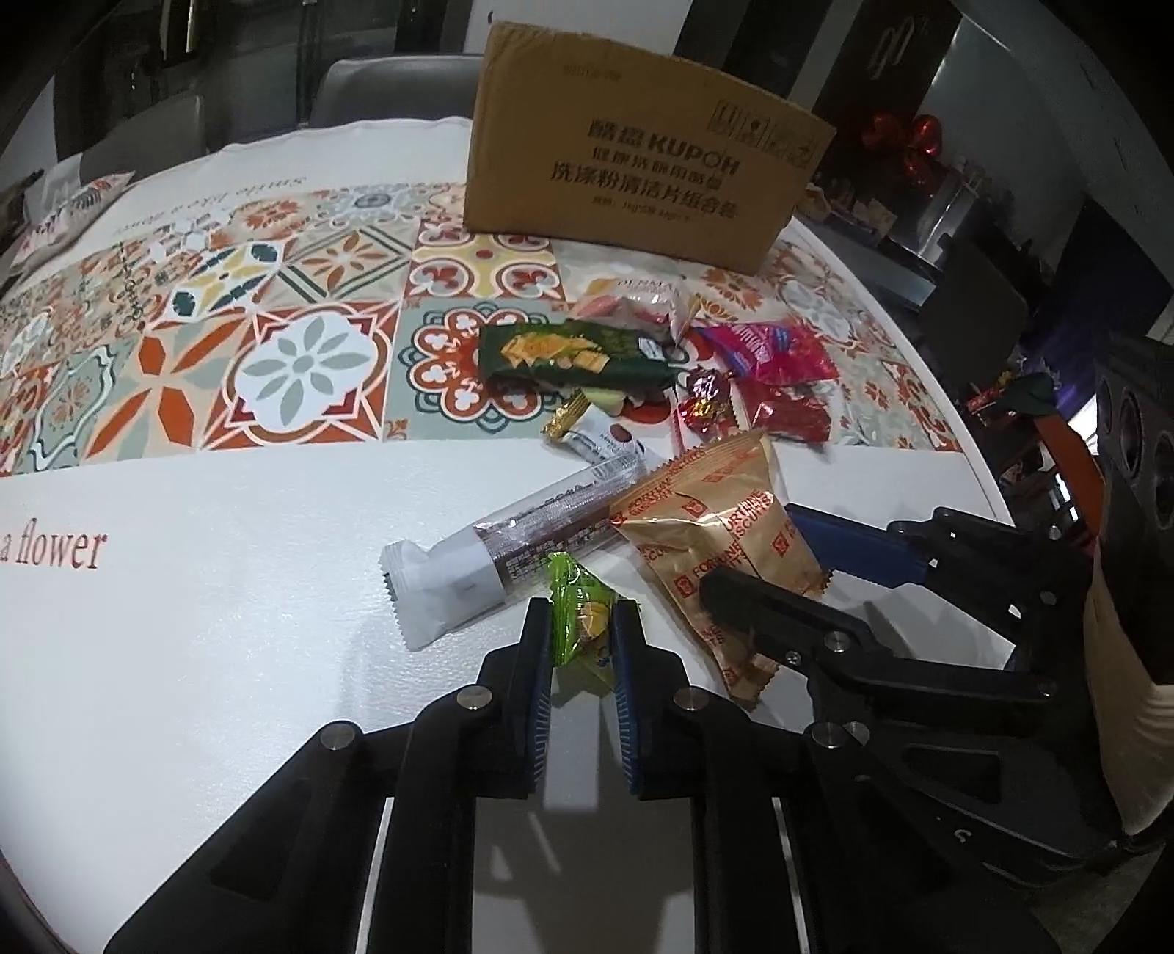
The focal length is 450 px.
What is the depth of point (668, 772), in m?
0.064
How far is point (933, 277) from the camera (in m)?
2.083
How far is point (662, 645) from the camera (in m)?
0.149
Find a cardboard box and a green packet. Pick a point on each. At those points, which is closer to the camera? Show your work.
Cardboard box: at (596, 140), depth ≈ 20.9 cm
Green packet: at (572, 352), depth ≈ 18.5 cm
Compare the depths: 18.5 < 20.9
Answer: green packet
